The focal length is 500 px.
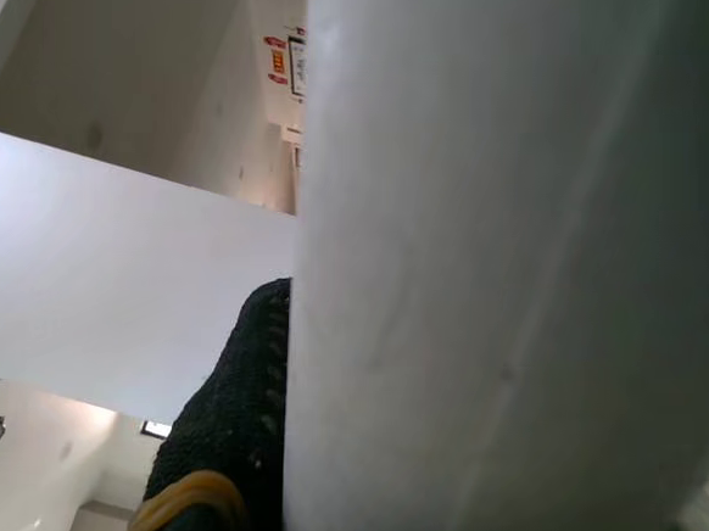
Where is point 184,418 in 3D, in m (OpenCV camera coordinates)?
(-0.023, 0.021, 0.065)

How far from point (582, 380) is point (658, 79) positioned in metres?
0.031

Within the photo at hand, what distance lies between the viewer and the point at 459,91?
1.78 inches

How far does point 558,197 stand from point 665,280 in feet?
0.046

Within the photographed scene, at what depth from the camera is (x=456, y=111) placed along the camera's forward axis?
46 mm

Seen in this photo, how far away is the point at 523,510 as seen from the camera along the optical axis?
2.42 inches

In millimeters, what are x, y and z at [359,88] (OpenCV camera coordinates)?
(1, -17, 47)

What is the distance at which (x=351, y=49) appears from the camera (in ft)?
0.154

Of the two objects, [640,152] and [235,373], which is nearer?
[640,152]

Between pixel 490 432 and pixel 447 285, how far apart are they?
0.019 meters

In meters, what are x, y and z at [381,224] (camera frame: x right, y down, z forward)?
(0.003, -0.004, 0.050)

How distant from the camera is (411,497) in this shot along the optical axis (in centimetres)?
6.1

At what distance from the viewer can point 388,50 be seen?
0.045 meters

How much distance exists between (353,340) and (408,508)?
0.024 meters

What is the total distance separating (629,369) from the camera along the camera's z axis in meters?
0.053

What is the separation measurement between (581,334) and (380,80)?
0.033 meters

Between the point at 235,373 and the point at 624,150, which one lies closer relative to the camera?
the point at 624,150

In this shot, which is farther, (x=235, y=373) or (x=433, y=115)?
(x=235, y=373)

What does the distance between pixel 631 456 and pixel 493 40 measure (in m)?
0.050

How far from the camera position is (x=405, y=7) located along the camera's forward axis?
44 millimetres

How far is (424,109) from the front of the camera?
4.6 centimetres
